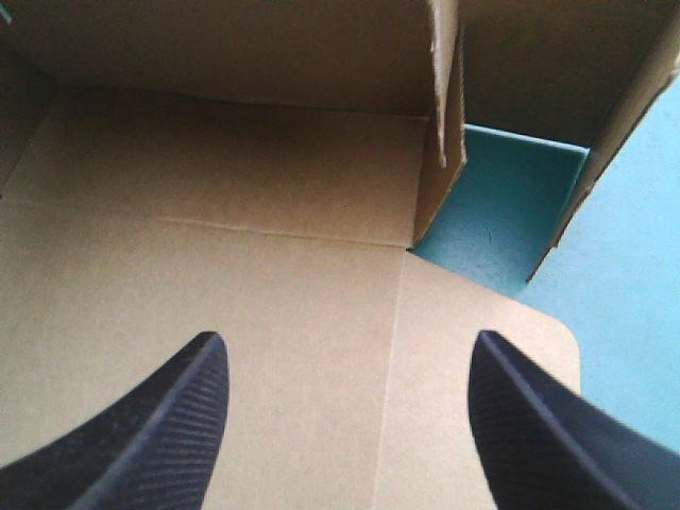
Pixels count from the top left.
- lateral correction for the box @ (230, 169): Left
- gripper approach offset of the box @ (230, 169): 23.8 centimeters
